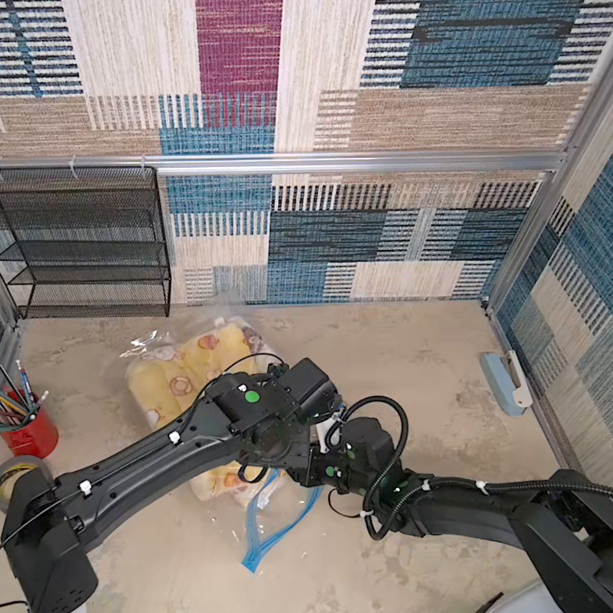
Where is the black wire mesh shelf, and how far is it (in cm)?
(60, 238), 111.5 cm
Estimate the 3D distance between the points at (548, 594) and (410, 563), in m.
0.381
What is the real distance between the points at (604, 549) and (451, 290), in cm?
86.4
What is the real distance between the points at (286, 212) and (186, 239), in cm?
22.8
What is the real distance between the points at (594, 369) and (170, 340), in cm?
82.2
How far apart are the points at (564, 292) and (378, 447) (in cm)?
61.5
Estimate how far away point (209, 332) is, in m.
1.068
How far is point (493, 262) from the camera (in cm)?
118.0
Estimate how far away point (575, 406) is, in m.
0.982
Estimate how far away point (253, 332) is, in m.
1.097
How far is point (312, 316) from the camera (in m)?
1.221
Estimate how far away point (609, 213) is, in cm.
87.6
